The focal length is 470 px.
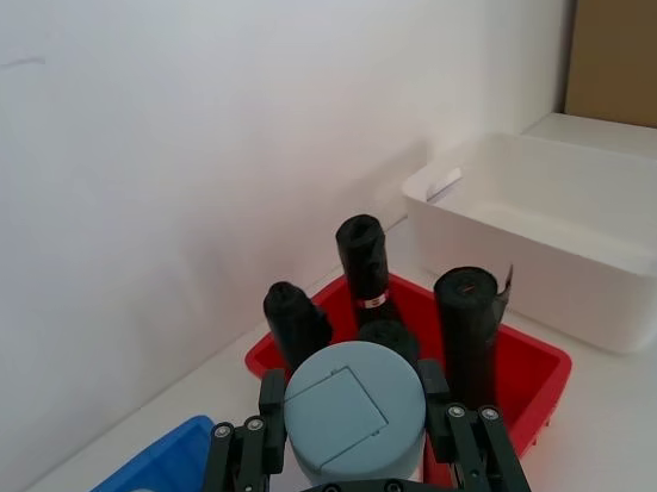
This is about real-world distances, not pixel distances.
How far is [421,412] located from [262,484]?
5.9 cm

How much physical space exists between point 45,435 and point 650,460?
1.746 feet

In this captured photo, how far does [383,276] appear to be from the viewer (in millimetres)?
433

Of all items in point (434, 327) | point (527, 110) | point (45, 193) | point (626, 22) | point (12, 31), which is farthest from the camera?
point (527, 110)

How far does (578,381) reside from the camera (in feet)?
1.442

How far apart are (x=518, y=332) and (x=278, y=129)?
316mm

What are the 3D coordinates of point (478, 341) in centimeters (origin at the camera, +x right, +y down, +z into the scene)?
(11.0, 6.9, 34.4)

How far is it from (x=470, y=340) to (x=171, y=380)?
0.346m

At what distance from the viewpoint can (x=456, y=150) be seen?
0.627 meters

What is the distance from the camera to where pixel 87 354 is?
0.453m

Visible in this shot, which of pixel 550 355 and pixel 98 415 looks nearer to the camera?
pixel 550 355

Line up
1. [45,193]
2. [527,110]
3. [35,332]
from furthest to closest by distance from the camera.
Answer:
[527,110] > [35,332] > [45,193]

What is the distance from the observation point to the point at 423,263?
0.601 m

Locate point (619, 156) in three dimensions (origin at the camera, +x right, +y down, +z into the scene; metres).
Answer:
(0.333, -0.102, 0.527)

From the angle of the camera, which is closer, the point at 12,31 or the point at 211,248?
the point at 12,31

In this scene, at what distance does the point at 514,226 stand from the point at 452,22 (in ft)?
0.965

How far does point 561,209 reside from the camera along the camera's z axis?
61.1 centimetres

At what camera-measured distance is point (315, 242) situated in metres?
0.610

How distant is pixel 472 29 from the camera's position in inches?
26.14

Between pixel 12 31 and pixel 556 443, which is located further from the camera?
pixel 556 443

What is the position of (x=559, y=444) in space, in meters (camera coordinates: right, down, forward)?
(0.196, 0.168, 0.399)

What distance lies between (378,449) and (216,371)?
41.2 centimetres

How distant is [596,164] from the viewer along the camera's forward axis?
55.1cm
